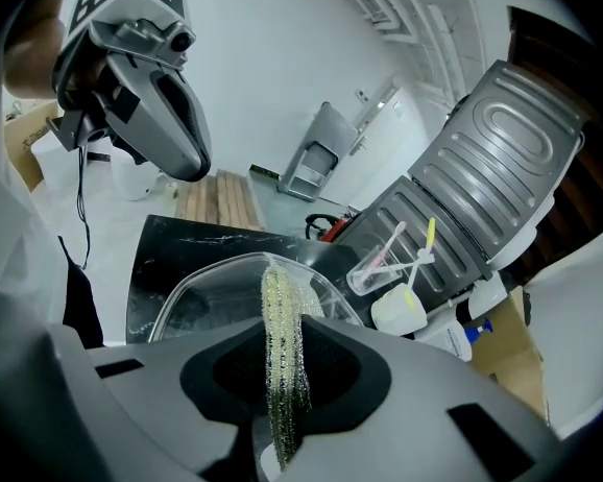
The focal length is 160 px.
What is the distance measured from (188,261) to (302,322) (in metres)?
0.16

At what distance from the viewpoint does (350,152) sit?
1.98 meters

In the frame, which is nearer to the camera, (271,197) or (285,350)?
(285,350)

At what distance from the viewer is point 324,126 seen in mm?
1458

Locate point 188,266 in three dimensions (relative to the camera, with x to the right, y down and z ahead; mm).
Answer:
(-135, 31, 161)

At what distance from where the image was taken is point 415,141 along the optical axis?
2.16 m

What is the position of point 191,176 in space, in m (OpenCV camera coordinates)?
(-0.076, -0.045, 0.090)

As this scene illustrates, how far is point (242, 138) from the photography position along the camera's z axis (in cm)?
140.7

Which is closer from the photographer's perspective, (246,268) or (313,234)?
(246,268)

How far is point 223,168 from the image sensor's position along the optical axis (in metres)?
1.58

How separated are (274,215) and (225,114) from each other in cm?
112.1

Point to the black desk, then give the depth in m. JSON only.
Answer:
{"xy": [176, 244], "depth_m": 0.167}

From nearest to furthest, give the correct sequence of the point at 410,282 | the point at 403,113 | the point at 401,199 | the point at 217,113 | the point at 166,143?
the point at 166,143, the point at 410,282, the point at 401,199, the point at 217,113, the point at 403,113

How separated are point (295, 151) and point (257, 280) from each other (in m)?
1.92

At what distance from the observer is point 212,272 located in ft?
0.56

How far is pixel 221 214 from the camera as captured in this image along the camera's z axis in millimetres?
1191

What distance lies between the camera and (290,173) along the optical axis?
5.605 ft

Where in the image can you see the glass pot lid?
(201,291)

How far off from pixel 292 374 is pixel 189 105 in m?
0.20
